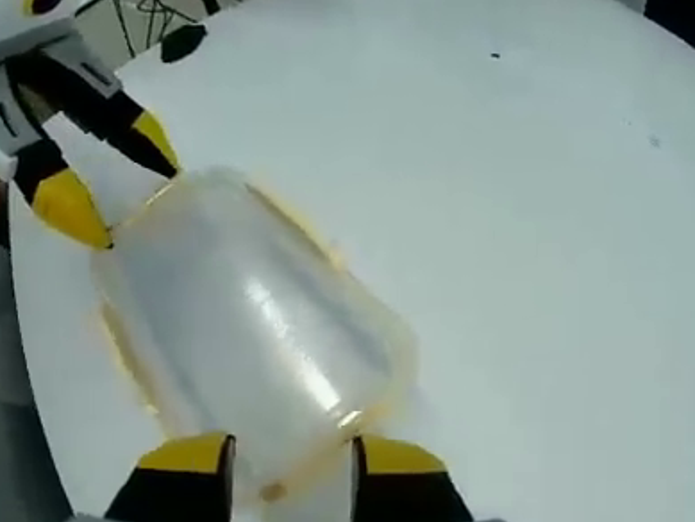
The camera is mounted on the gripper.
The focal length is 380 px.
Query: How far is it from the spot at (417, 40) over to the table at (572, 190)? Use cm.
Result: 27.9cm
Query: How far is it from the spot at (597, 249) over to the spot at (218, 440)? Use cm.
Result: 27.6cm
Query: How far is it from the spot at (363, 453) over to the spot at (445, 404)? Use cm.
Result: 11.9cm
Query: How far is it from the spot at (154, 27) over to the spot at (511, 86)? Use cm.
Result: 279.3cm
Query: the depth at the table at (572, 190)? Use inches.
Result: 10.7in
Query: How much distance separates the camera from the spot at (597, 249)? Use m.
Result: 0.241m
